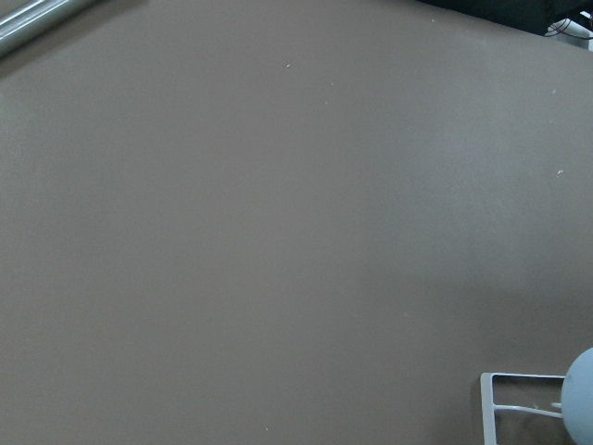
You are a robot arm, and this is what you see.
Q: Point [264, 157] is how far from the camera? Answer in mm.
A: Somewhere near 391 millimetres.
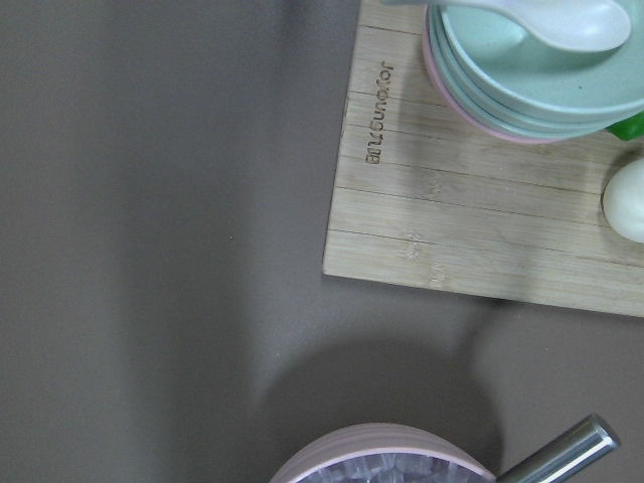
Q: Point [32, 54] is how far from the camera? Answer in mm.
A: Somewhere near 332 millimetres.
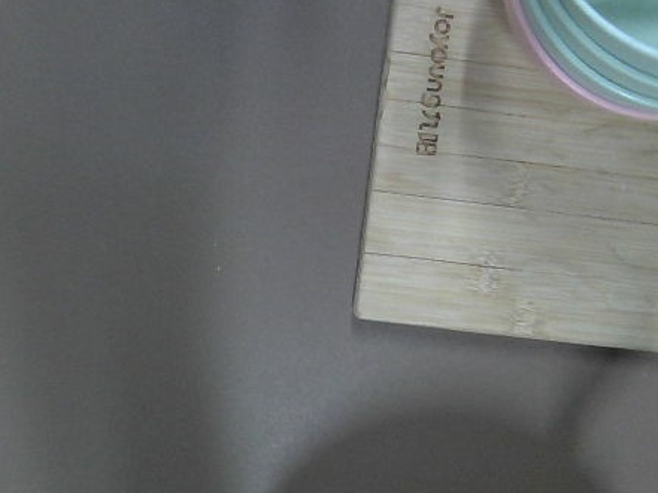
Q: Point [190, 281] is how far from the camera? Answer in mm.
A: Somewhere near 349 millimetres.
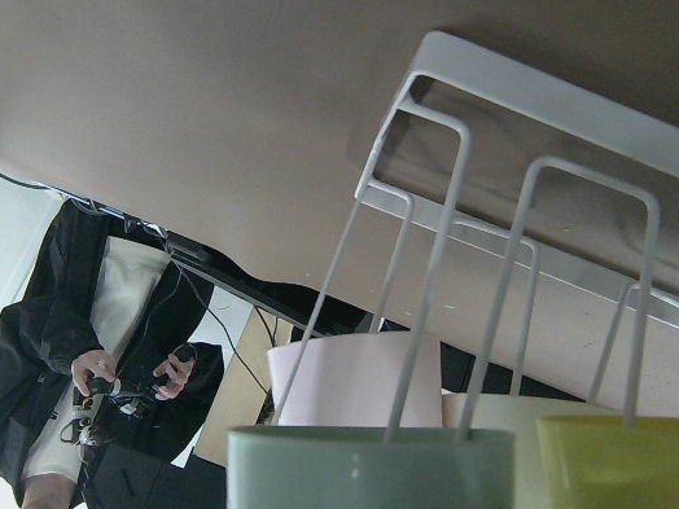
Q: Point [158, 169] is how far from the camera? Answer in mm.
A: Somewhere near 421 millimetres.
